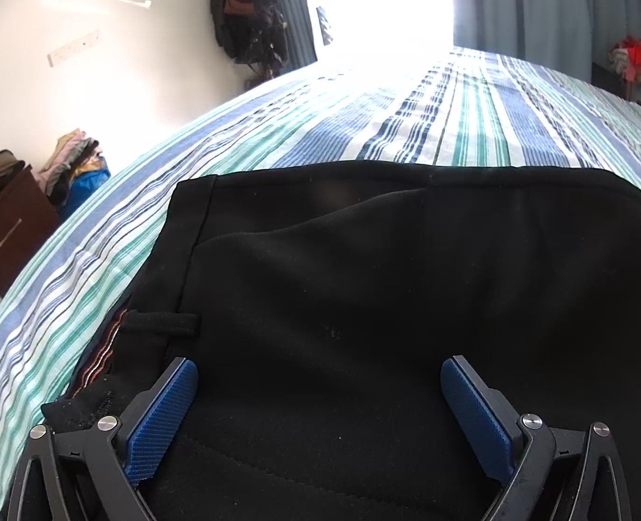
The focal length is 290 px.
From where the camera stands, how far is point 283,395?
9.3 cm

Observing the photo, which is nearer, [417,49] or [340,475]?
[340,475]

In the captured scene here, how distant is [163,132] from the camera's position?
1492mm

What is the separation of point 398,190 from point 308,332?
9.0 centimetres

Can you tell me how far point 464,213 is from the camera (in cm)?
13.3

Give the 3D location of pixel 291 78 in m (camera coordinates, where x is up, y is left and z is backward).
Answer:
(0.388, 0.059, -0.524)

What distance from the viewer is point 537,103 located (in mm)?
317

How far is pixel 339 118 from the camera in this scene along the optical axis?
0.268 metres

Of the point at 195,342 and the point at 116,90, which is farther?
the point at 116,90

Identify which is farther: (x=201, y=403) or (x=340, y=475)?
(x=201, y=403)

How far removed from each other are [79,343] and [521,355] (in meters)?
0.214

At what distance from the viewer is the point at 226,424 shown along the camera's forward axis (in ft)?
0.282

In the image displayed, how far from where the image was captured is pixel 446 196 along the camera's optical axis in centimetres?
14.1

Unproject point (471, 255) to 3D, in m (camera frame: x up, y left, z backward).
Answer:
(0.003, -0.067, -0.116)

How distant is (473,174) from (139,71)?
6.141 ft

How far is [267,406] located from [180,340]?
46 mm

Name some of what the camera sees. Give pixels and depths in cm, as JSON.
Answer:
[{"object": "pants", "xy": [392, 273], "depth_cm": 11.4}]

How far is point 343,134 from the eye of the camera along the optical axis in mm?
238
